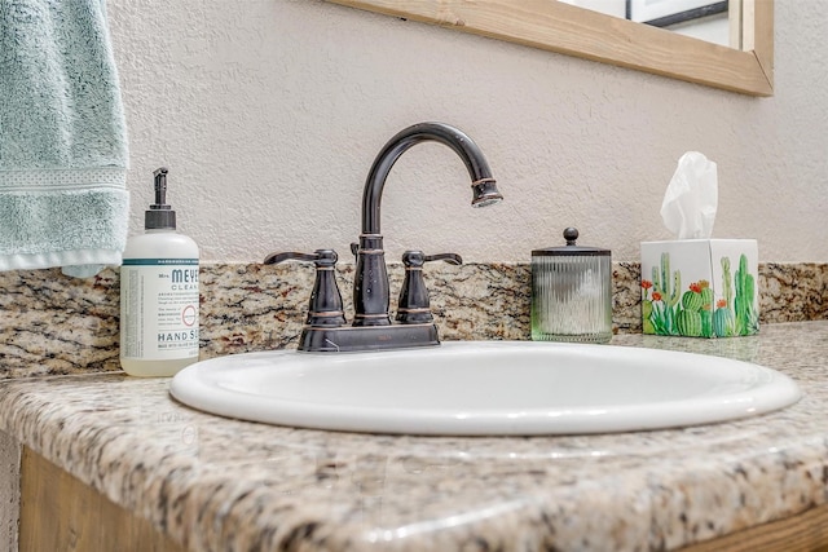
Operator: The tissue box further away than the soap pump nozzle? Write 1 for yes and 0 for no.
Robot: 1
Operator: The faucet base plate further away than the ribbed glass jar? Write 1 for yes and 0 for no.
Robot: 0
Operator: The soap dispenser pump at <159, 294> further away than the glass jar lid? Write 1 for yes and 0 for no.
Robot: 0
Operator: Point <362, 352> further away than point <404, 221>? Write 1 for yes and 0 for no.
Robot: 0
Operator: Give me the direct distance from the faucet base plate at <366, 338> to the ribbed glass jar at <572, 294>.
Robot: 12.0 inches
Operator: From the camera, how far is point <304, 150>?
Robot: 49.1 inches
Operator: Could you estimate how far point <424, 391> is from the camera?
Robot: 45.2 inches
